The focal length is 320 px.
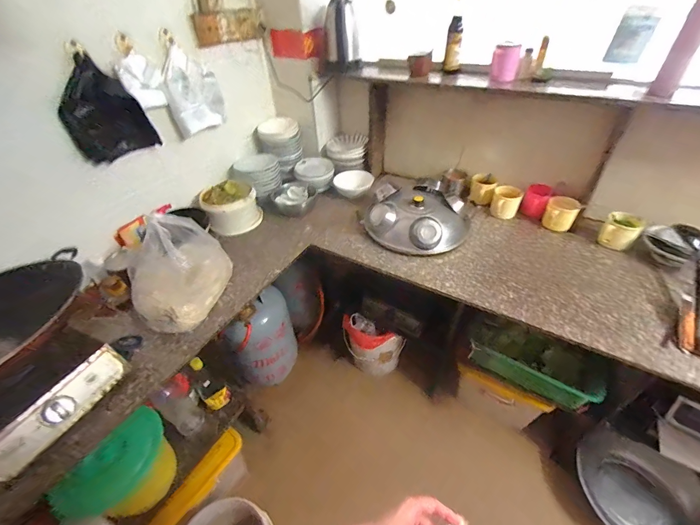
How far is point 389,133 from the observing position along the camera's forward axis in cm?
142.3

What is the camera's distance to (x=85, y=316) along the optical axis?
3.118 feet

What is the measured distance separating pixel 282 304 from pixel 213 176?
2.207ft

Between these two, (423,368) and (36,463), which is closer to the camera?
(36,463)

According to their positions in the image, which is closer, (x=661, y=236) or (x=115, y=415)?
(x=115, y=415)

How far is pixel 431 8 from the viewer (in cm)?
120.8

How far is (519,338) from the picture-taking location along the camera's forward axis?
1204 mm

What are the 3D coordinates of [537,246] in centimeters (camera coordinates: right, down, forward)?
(64.6, -5.6, 110.1)

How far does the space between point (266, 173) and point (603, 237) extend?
1.204 meters

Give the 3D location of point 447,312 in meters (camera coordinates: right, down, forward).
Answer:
(0.435, 0.222, 1.422)

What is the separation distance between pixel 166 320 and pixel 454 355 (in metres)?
1.139

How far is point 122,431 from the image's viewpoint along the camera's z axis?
2.536 ft

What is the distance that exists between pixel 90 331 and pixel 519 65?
5.148 feet

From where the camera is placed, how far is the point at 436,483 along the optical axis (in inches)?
57.01

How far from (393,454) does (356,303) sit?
758 millimetres

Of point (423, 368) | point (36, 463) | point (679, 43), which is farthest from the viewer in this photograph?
point (423, 368)

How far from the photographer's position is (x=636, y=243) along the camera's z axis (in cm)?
104.3

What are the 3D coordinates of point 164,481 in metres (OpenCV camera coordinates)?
(-0.546, 0.646, 0.942)

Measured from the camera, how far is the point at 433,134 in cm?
136.0

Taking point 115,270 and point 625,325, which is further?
point 115,270

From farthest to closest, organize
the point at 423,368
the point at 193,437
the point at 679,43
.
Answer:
the point at 423,368
the point at 193,437
the point at 679,43

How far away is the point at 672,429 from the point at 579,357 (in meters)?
0.290

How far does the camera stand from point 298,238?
1.177 meters
